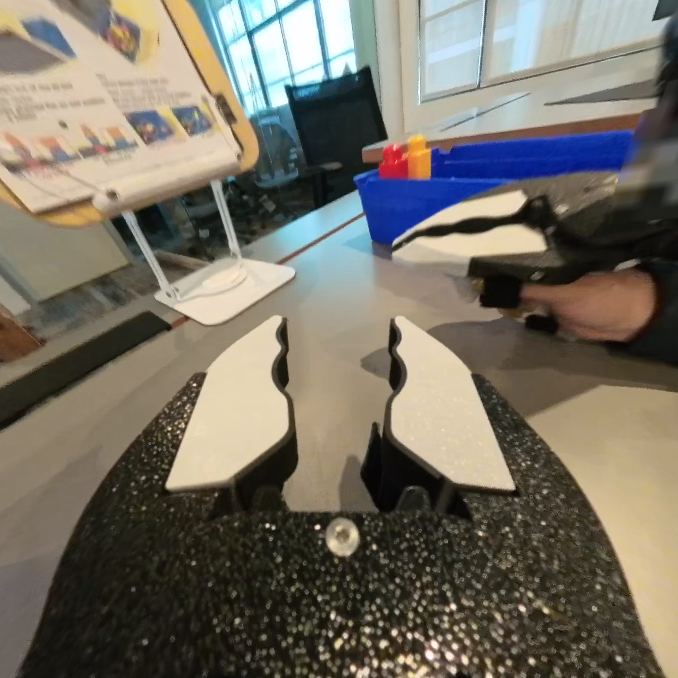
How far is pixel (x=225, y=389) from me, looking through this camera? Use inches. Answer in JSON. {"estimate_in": 3.4}
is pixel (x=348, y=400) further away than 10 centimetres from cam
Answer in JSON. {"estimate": true}
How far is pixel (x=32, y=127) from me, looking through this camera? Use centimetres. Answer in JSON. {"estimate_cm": 27.6}
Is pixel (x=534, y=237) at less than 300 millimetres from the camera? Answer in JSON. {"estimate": true}
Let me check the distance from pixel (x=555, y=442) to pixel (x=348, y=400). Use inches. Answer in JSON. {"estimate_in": 5.7}
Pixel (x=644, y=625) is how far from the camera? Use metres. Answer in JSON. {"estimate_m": 0.118}
